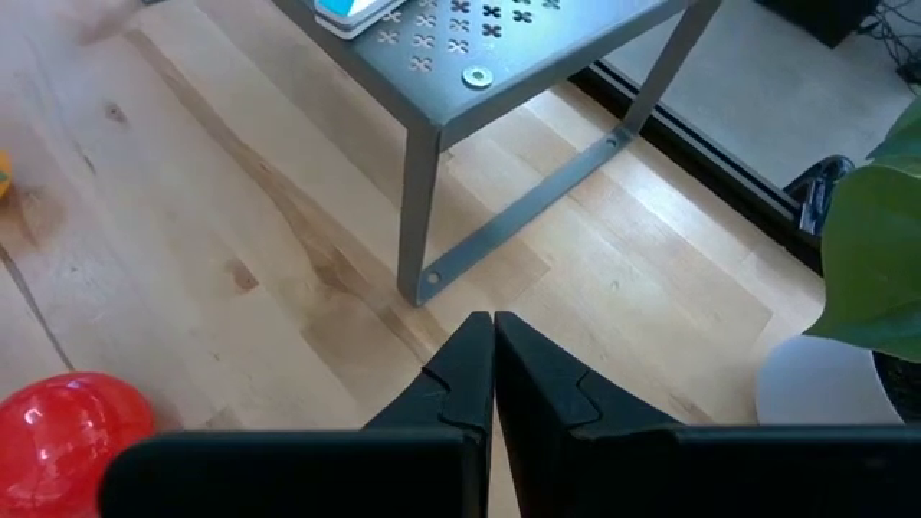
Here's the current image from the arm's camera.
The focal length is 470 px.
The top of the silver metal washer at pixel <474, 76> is 137 millimeters above the work surface.
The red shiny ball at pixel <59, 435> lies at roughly 165 millimeters from the camera.
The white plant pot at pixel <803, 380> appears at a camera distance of 215 millimeters.
